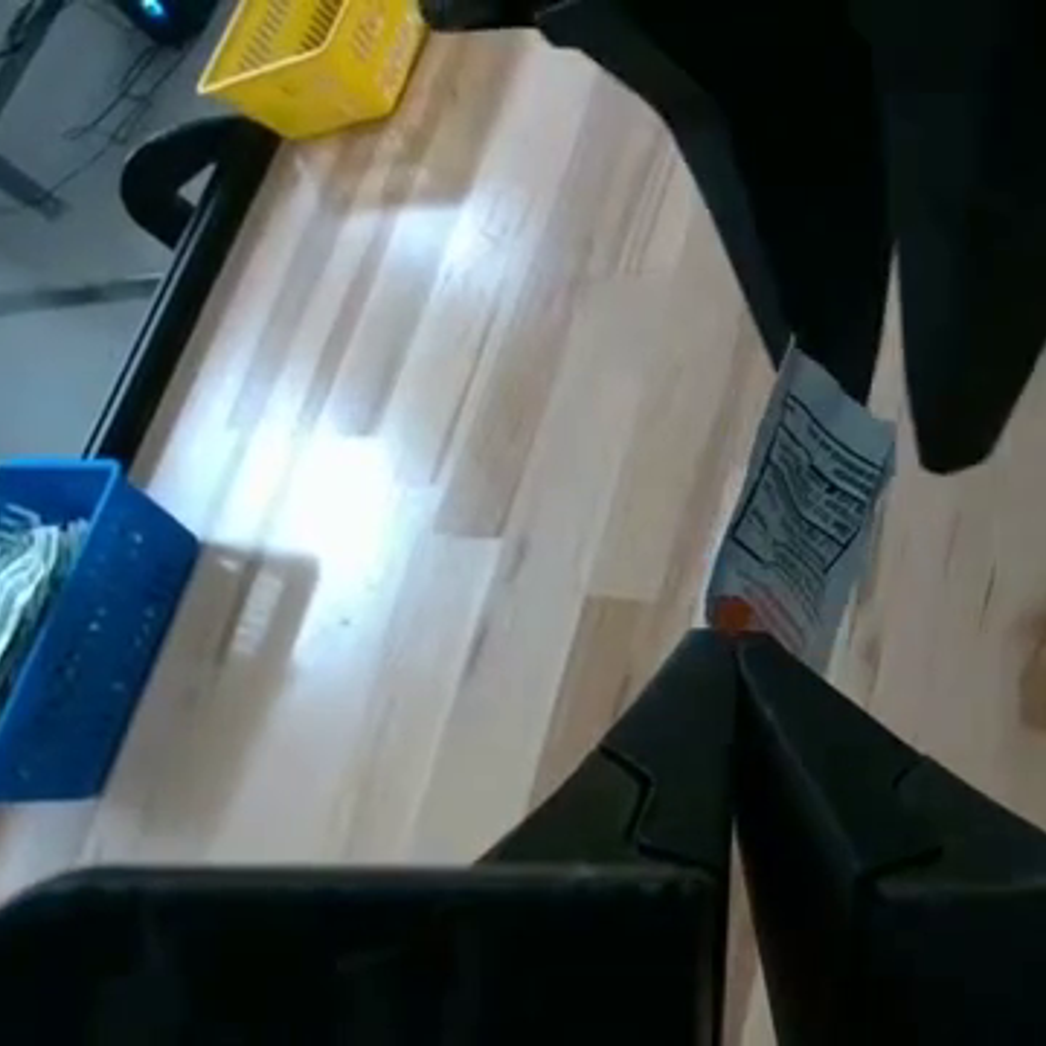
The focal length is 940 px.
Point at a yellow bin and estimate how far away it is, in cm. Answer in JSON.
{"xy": [312, 59], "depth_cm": 48.7}
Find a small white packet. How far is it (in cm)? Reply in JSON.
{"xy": [791, 553], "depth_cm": 11.9}
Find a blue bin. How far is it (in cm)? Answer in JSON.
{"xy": [79, 681], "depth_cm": 39.8}
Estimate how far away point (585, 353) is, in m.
0.38
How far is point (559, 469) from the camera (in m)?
0.36
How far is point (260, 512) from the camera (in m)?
0.44
